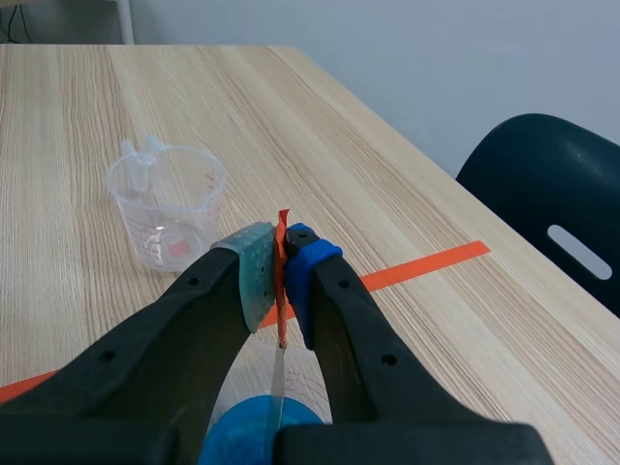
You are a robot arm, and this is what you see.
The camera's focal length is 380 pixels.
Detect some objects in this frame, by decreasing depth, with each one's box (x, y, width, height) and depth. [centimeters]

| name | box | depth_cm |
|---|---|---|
| dark green chair | [456, 114, 164, 202] | 59.4 |
| orange tape strip | [0, 241, 490, 162] | 38.3 |
| clear plastic measuring cup | [106, 137, 119, 134] | 37.3 |
| clear plastic measuring cup | [199, 336, 132, 129] | 21.6 |

